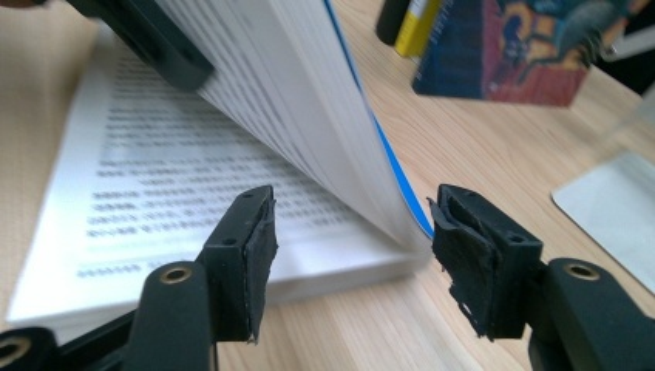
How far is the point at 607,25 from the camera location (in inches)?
11.13

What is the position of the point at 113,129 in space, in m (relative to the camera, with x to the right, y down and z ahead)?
(-0.115, -0.030, 0.180)

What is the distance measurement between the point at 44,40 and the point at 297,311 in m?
0.269

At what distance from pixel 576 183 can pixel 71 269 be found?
320 mm

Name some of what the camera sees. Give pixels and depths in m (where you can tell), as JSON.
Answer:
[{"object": "upright books", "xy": [495, 47], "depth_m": 0.274}, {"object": "lifted pages", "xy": [309, 108]}, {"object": "flat open page", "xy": [116, 186], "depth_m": 0.157}]

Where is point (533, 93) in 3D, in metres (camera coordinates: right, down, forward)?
(0.194, -0.086, 0.312)

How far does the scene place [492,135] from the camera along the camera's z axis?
0.908ft

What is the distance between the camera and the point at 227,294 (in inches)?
2.71

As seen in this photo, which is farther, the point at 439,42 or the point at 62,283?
the point at 439,42

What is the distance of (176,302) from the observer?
58 millimetres

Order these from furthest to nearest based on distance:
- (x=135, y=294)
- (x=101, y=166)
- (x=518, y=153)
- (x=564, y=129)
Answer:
(x=564, y=129) > (x=518, y=153) > (x=101, y=166) > (x=135, y=294)

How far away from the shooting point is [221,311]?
0.226 ft

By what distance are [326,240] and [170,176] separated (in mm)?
84

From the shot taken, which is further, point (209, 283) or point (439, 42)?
point (439, 42)

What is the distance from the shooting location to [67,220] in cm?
14.1

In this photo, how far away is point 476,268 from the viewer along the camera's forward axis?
78 mm

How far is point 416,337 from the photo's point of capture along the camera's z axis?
0.162 metres

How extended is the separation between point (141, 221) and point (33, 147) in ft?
0.323
